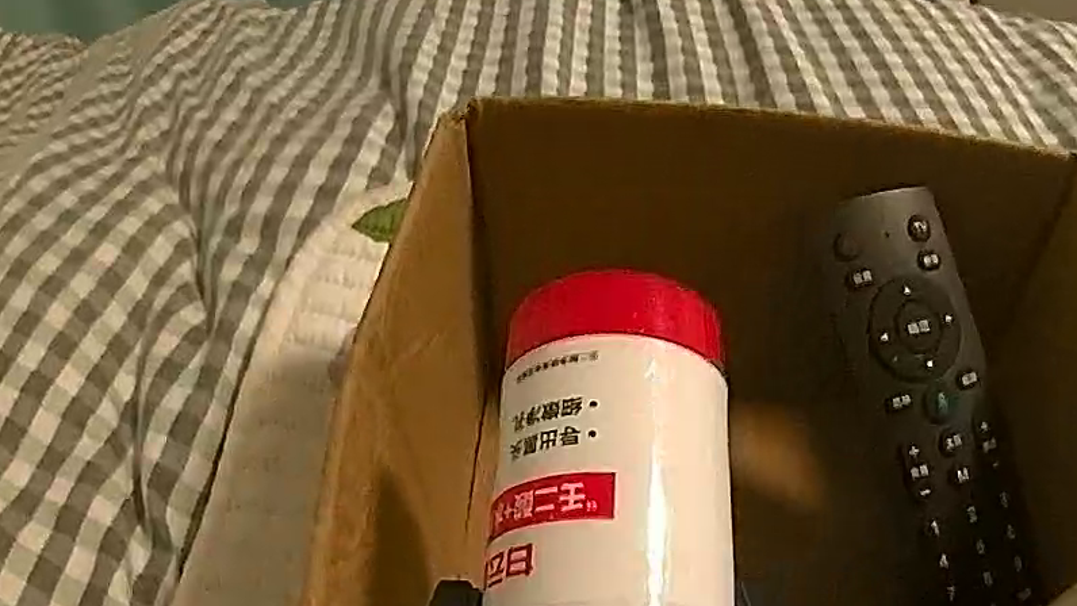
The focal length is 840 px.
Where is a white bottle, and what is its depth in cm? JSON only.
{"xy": [606, 557], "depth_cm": 9.8}
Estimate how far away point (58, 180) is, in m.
0.304
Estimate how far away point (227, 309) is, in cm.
28.3
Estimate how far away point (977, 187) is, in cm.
21.1
